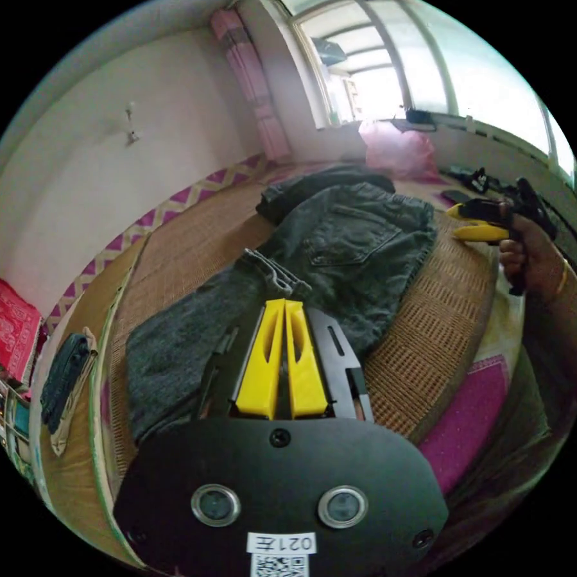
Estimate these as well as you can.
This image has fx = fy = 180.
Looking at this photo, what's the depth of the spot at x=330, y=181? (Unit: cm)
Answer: 50.9 cm
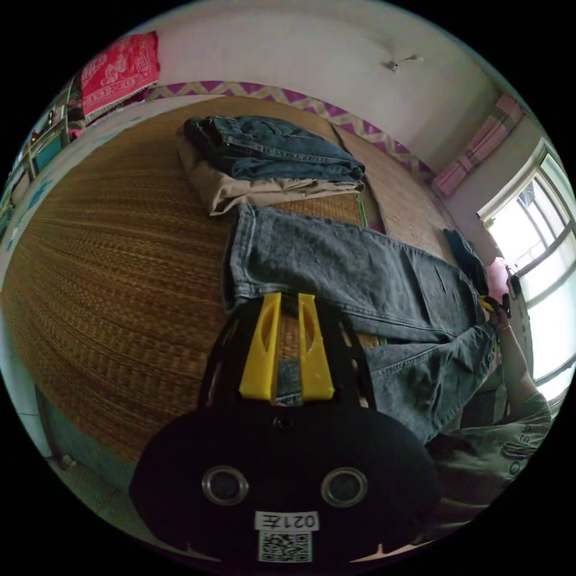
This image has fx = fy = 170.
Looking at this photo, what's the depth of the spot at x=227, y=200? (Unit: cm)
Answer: 21.1 cm
